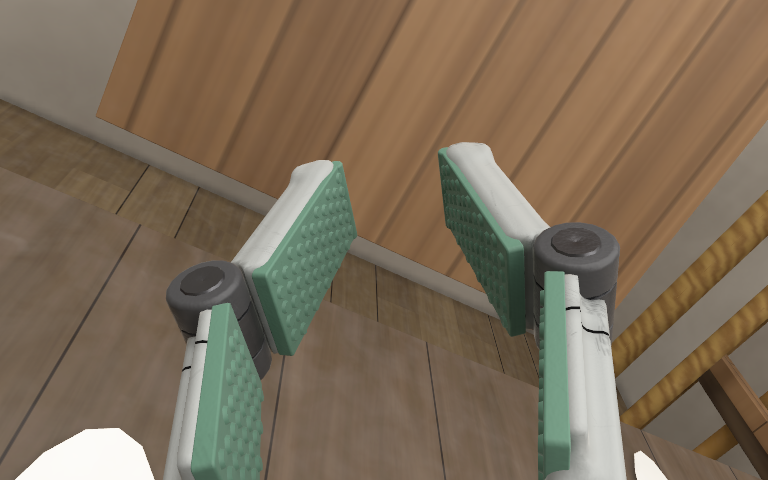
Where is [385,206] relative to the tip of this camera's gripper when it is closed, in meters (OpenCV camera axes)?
(-0.001, -0.039, 0.669)

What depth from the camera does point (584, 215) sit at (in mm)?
866

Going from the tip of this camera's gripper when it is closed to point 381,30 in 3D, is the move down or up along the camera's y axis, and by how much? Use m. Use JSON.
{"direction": "up", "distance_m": 0.248}

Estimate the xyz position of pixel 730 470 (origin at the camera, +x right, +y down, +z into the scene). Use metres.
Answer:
(0.520, 0.346, 0.890)

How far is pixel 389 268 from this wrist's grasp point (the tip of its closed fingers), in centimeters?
218.6

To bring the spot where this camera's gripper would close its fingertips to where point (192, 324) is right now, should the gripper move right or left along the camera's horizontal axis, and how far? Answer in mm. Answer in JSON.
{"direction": "left", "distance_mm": 41}

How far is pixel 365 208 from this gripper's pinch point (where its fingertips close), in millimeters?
669

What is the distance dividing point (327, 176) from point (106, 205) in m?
1.832

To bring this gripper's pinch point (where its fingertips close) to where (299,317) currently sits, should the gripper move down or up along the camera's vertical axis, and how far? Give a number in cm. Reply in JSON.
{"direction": "down", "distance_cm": 2.6}

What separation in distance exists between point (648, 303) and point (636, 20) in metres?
1.980

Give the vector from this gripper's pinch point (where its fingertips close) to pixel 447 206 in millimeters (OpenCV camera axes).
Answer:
(14, -1, 4)

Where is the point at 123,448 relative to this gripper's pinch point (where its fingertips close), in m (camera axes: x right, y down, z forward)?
(-0.192, 0.159, 0.273)

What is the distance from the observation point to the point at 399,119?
776mm

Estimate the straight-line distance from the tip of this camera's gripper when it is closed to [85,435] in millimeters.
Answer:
373

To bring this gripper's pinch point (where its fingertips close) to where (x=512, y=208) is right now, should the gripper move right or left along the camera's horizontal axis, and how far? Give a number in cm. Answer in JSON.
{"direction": "right", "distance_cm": 2.4}

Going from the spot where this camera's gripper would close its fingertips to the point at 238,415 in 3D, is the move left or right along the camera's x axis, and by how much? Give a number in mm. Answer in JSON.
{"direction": "left", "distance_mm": 28}

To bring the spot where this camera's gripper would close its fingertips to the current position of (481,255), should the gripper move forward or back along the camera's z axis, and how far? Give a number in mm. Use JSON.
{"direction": "back", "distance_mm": 23}

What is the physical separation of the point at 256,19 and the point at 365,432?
0.485 m

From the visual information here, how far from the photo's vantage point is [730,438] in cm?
166.5

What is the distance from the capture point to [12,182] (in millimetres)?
584
